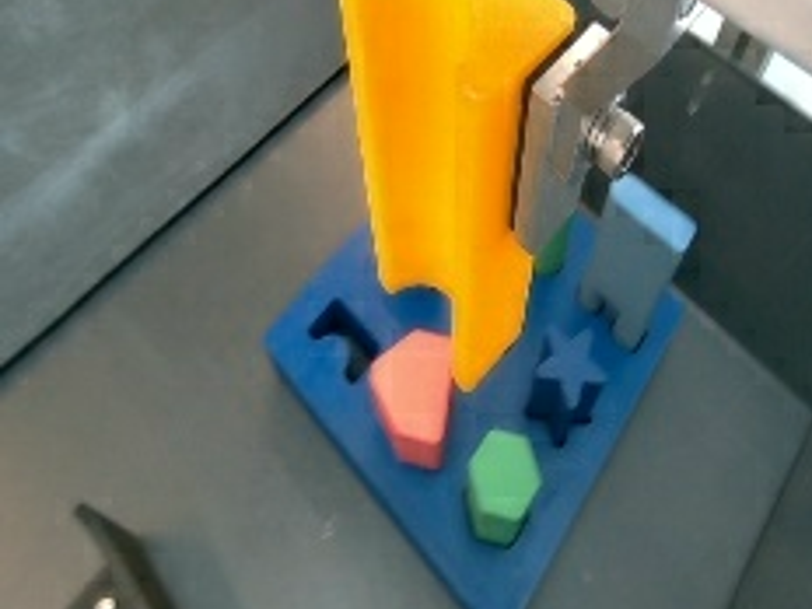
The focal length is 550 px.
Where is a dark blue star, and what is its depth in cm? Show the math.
Pixel: (568, 383)
Edges: (538, 377), (598, 395)
Apparent size = √((598 - 538)² + (395 - 377)²) = 63 px
True size ≈ 4.2 cm
Depth = focal length × true size / apparent size = 550 × 4.2 / 63 = 36.7 cm
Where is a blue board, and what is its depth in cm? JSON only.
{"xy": [495, 586], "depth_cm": 33.7}
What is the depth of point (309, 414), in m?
0.435
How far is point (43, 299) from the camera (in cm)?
45.7
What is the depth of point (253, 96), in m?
0.539
